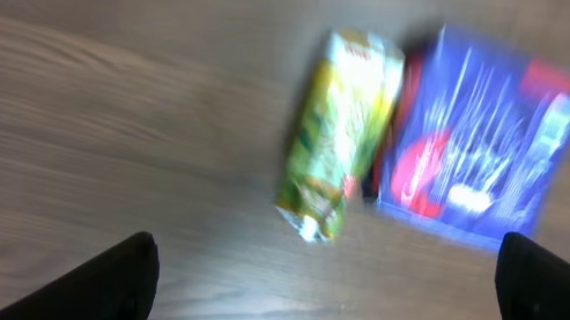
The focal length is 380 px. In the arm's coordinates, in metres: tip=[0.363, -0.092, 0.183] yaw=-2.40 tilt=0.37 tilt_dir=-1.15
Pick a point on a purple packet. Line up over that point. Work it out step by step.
Purple packet: at (472, 160)
Spot straight below the gripper: (288, 141)
Offset right in the picture ≈ 0.111 m
Offset up in the picture ≈ -0.003 m
Picture right, in the arm's axes = (cos(yaw), sin(yaw)) = (cos(-2.40), sin(-2.40)) = (-0.737, -0.675)
Picture up, in the arm's axes = (-sin(yaw), cos(yaw)) = (0.675, -0.737)
Move = offset right × picture right + offset up × picture up = 0.111 × (-0.737, -0.675) + (-0.003) × (0.675, -0.737) = (-0.084, -0.073) m
Target = tip + move = (0.363, -0.092) + (-0.084, -0.073) = (0.279, -0.165) m
Distance to move = √((-0.084)² + (-0.073)²) = 0.111 m
Lined up already (within 0.02 m)? 0.111 ≥ 0.02, so no
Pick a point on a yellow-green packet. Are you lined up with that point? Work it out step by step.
Yellow-green packet: at (356, 84)
Spot straight below the gripper: (288, 141)
Offset right in the picture ≈ 0.041 m
Offset up in the picture ≈ 0.043 m
Picture right, in the arm's axes = (cos(yaw), sin(yaw)) = (cos(-2.40), sin(-2.40)) = (-0.737, -0.675)
Picture up, in the arm's axes = (-sin(yaw), cos(yaw)) = (0.675, -0.737)
Move = offset right × picture right + offset up × picture up = 0.041 × (-0.737, -0.675) + 0.043 × (0.675, -0.737) = (-0.001, -0.059) m
Target = tip + move = (0.363, -0.092) + (-0.001, -0.059) = (0.362, -0.151) m
Distance to move = √((-0.001)² + (-0.059)²) = 0.059 m
Lined up (within 0.02 m)? 0.059 ≥ 0.02, so no
